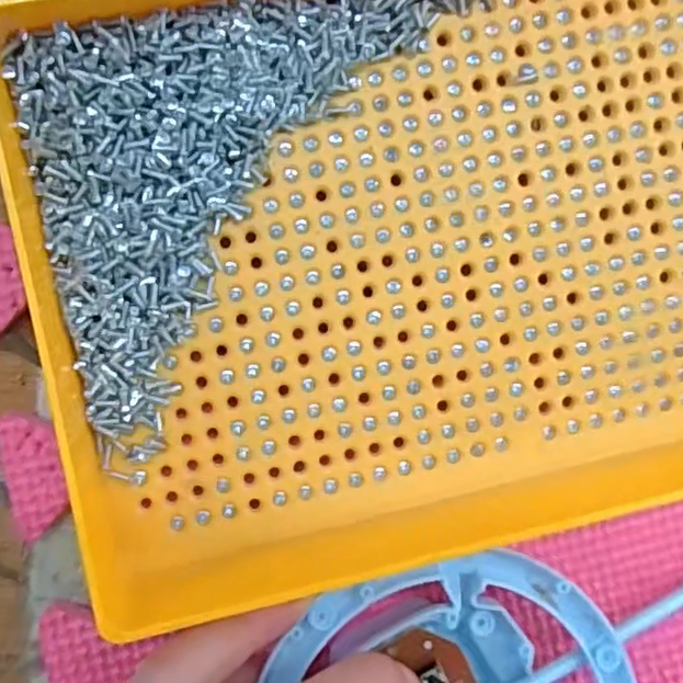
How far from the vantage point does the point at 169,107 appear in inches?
6.69

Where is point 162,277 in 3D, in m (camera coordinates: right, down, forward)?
(-0.046, -0.017, 0.179)

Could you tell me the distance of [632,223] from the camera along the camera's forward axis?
0.210 metres

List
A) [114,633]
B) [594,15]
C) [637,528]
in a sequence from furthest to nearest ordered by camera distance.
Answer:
[637,528]
[594,15]
[114,633]

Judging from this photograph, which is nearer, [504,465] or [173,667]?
[173,667]

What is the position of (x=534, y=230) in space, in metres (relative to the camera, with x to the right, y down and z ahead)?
(0.052, -0.032, 0.204)

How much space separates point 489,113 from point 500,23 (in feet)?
0.083

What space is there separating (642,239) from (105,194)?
0.148m

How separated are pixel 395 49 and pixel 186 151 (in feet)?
0.208

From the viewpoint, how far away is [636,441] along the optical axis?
218mm

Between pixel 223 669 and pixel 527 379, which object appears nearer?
pixel 223 669

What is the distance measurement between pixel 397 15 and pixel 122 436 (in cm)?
13.3

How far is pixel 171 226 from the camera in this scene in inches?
6.97

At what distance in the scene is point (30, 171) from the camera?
165mm

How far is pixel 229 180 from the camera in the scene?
0.182 m

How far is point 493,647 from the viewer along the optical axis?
0.218 meters

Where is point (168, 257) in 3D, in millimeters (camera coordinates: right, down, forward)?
(-45, -22, 179)

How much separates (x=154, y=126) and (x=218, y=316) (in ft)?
0.171

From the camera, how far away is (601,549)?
232 mm

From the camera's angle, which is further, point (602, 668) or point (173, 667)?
point (602, 668)

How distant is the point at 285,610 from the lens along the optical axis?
0.623 ft

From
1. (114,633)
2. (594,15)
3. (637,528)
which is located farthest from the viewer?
(637,528)

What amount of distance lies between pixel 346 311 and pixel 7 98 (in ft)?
0.335
